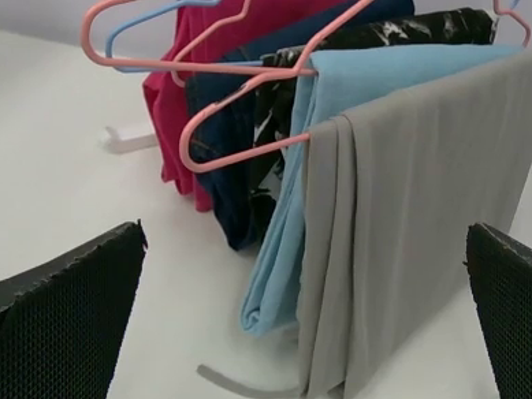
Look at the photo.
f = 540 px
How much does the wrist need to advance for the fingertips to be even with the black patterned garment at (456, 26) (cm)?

31 centimetres ahead.

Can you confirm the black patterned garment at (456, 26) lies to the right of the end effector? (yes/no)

yes

